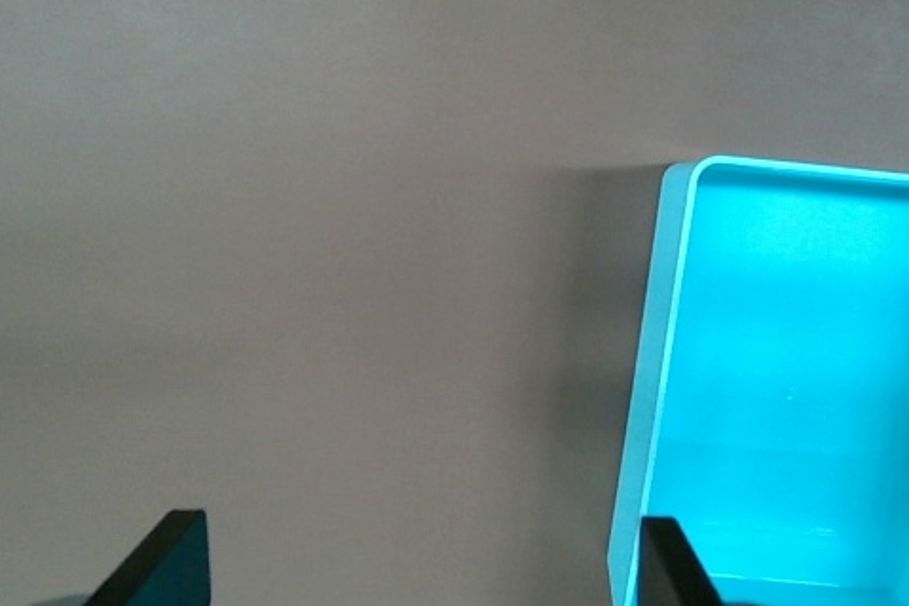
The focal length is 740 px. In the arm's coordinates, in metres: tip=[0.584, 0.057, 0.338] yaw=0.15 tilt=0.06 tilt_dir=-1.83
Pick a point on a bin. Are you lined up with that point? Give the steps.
Bin: pixel (649, 377)
Where the gripper would land: (469, 266)
Offset right in the picture ≈ 0.112 m
Offset up in the picture ≈ -0.060 m
Picture right, in the arm's axes = (cos(yaw), sin(yaw)) = (cos(0.15), sin(0.15)) = (0.989, 0.149)
Picture up, in the arm's axes = (-sin(yaw), cos(yaw)) = (-0.149, 0.989)
Move = offset right × picture right + offset up × picture up = 0.112 × (0.989, 0.149) + (-0.060) × (-0.149, 0.989) = (0.120, -0.043) m
Target = tip + move = (0.584, 0.057) + (0.120, -0.043) = (0.704, 0.014) m
Length of the move = √(0.120² + (-0.043)²) = 0.127 m
Lined up (within 0.02 m)? 0.127 ≥ 0.02, so no
